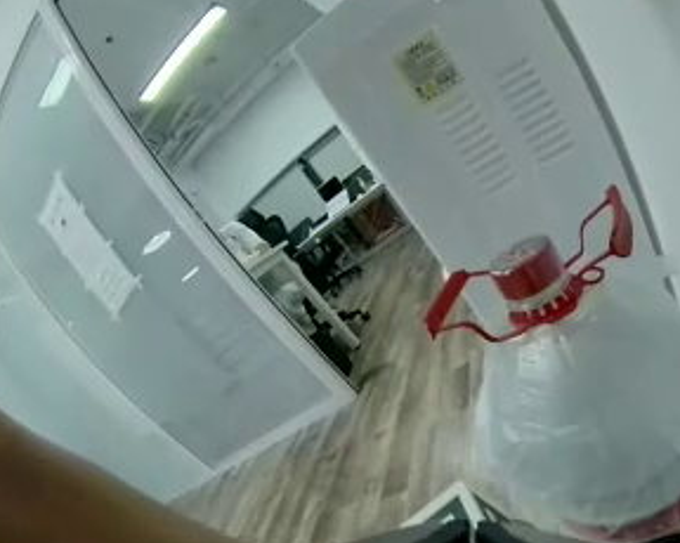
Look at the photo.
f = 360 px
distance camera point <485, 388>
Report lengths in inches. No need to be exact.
approx. 12 inches
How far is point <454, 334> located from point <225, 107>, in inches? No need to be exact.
approx. 170 inches
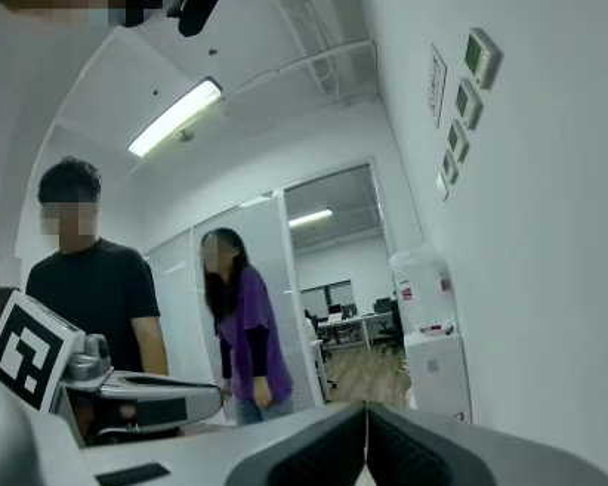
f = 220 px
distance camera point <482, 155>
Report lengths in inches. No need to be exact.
approx. 15 inches
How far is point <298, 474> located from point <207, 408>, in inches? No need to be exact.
approx. 6 inches
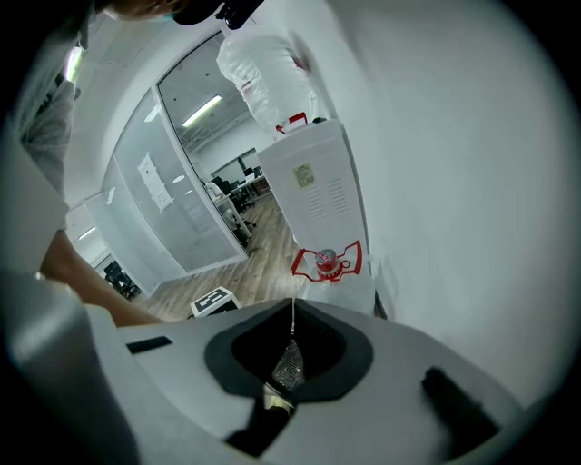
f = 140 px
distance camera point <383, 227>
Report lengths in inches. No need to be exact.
approx. 13 inches
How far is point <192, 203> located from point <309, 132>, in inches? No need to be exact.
approx. 59 inches
